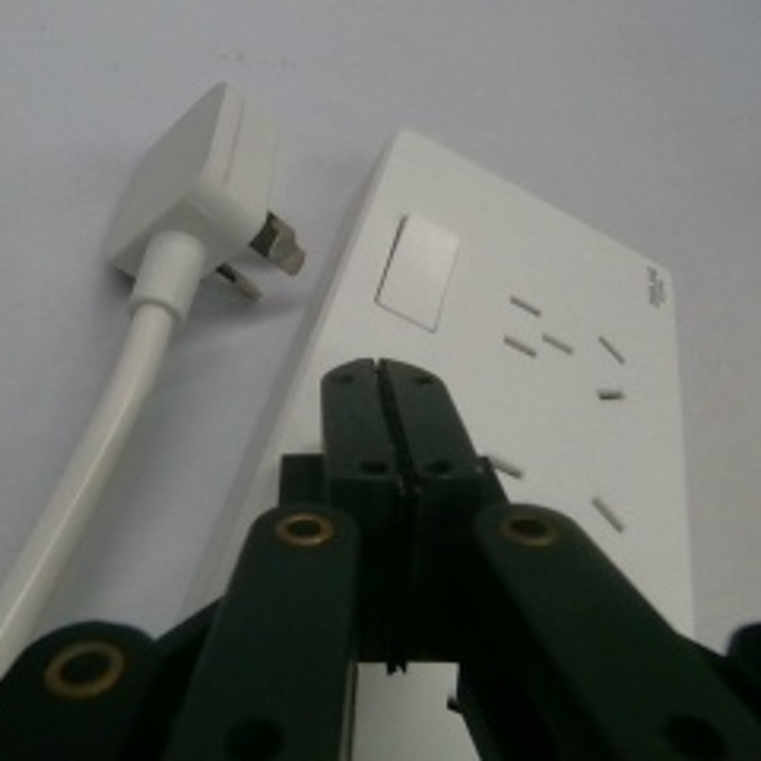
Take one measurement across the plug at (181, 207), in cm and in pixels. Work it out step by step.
Physical size ~ 3.5 cm
Edge pixels: (112, 230), (272, 179)
Size in the image = sqrt((272 - 112)**2 + (230 - 179)**2) = 168 px
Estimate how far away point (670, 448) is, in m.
0.147
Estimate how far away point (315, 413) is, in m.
0.103
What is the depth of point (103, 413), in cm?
11.0
